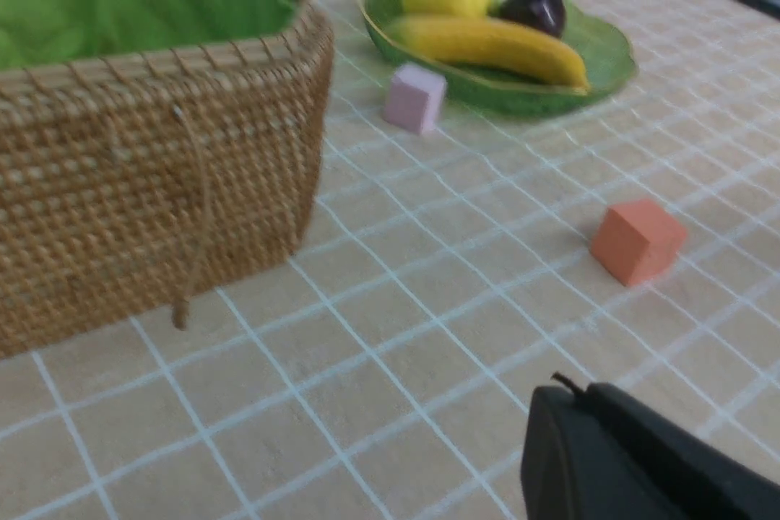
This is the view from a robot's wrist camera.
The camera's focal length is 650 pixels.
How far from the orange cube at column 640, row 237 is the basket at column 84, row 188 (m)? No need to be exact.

around 0.33m

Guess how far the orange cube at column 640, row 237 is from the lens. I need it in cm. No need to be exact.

around 41cm

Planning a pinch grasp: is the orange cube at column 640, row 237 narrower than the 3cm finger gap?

no

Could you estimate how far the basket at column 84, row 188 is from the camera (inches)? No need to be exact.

around 10in

